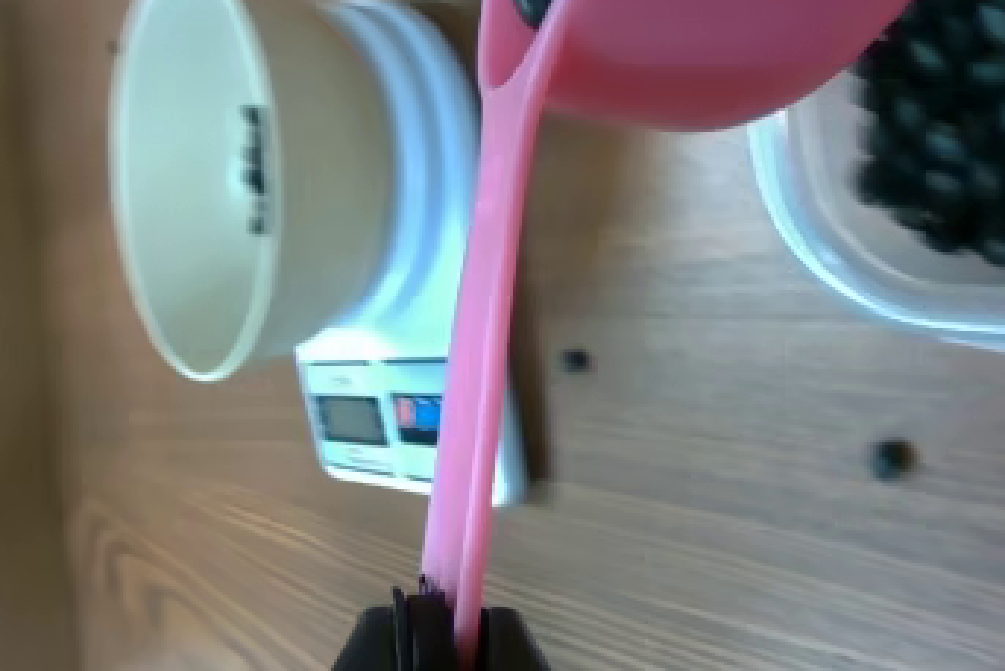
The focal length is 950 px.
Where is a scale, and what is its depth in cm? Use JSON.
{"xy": [370, 364], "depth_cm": 43.5}
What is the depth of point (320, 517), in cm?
54.4
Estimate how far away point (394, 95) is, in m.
0.367
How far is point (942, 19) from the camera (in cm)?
18.7
